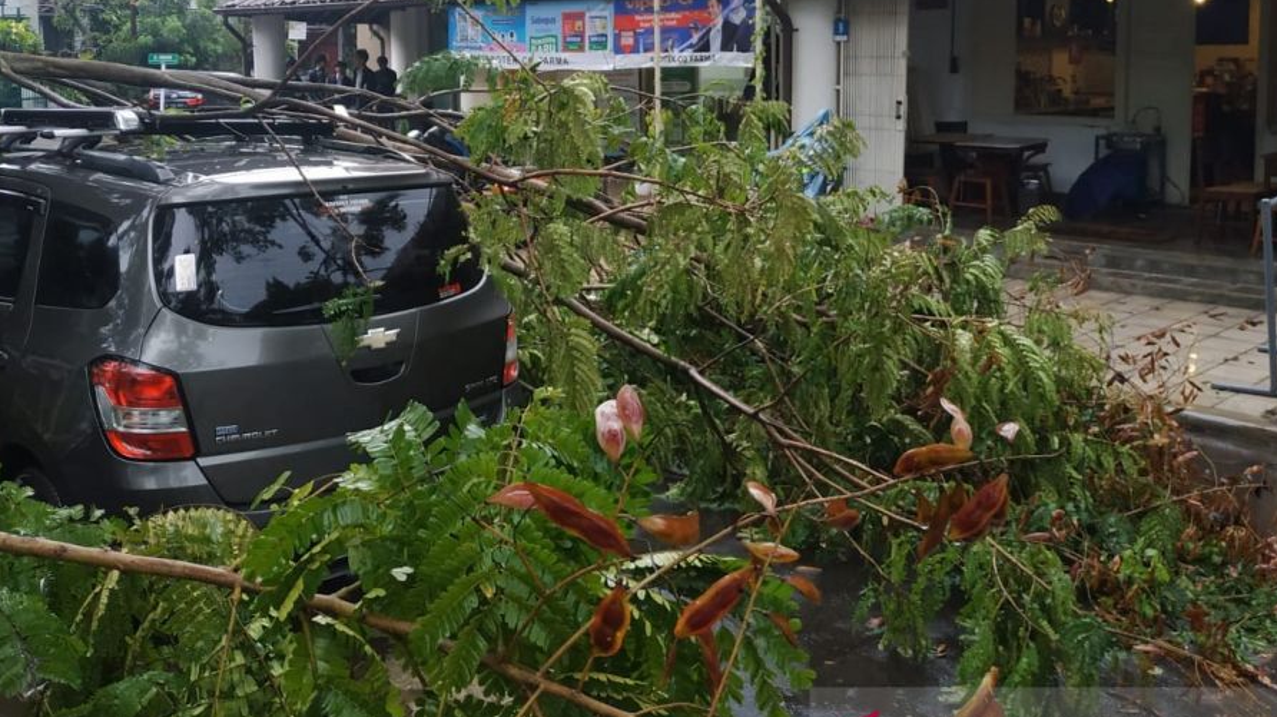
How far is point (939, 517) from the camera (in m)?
1.648
